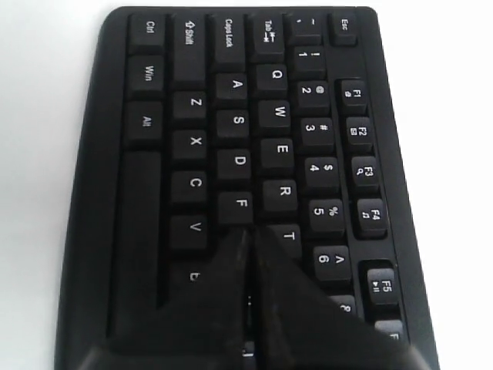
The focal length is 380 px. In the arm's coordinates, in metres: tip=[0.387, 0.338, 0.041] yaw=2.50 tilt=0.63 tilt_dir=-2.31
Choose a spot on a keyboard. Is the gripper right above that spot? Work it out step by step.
Keyboard: pixel (232, 117)
Going straight down, the gripper lands at: (243, 275)
Error right in the image ~ -0.005 m
Error up in the image ~ 0.067 m
Image right, in the arm's axes = (cos(yaw), sin(yaw)) = (cos(2.50), sin(2.50)) = (-0.801, 0.598)
Image up, in the arm's axes = (-sin(yaw), cos(yaw)) = (-0.598, -0.801)
Move = error right * image right + error up * image up = -0.005 * (-0.801, 0.598) + 0.067 * (-0.598, -0.801) = (-0.036, -0.057) m
Target = tip + move = (0.387, 0.338) + (-0.036, -0.057) = (0.351, 0.281) m
Length of the move = sqrt((-0.036)**2 + (-0.057)**2) = 0.067 m
Lined up (within 0.02 m)? 0.067 >= 0.02, so no
